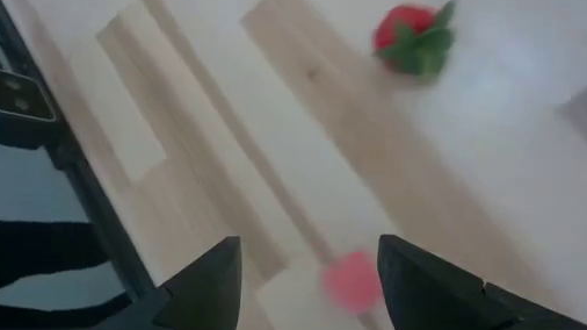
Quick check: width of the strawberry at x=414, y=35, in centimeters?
Just about 3.6 centimeters.
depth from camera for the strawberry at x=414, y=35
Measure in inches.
It's roughly 6.7 inches from the lens.
